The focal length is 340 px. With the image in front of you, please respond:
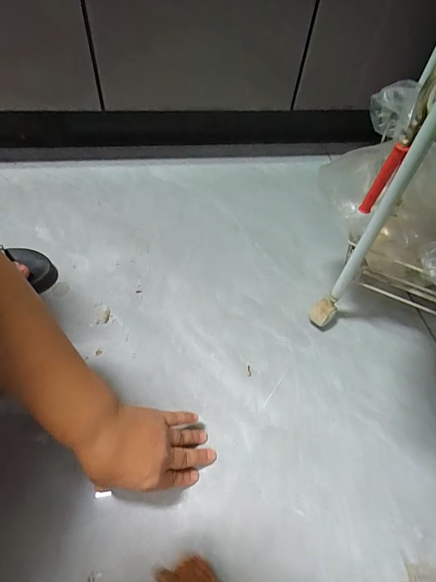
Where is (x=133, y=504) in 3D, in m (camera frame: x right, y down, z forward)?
(-0.095, 0.241, 0.389)

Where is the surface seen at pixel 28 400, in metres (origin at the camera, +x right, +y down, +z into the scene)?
(-0.156, 0.090, 0.283)

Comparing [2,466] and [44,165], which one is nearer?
[2,466]

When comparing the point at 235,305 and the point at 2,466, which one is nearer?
the point at 2,466

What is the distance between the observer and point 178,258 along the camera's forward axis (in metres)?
0.595

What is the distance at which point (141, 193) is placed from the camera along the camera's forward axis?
684 millimetres

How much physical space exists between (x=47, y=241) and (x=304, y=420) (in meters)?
0.523

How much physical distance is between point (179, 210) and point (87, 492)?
46.9cm

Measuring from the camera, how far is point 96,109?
2.209 feet

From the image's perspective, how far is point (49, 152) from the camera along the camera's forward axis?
0.808 meters

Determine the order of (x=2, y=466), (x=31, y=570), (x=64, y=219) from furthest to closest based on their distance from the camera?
(x=64, y=219) → (x=2, y=466) → (x=31, y=570)

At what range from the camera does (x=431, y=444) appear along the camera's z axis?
453mm

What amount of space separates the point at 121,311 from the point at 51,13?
46.4 cm

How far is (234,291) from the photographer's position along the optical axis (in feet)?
1.854

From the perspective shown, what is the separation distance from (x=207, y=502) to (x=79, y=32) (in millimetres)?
671

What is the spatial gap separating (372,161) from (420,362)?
0.996 ft

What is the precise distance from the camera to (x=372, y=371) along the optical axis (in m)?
0.499

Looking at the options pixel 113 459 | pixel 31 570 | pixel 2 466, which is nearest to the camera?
pixel 113 459

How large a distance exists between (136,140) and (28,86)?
227 millimetres

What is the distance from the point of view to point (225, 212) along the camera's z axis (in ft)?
2.147

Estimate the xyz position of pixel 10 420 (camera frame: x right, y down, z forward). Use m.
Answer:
(-0.259, 0.161, 0.429)

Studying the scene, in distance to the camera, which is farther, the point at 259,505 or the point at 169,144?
the point at 169,144

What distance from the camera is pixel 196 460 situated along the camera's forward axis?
1.325ft
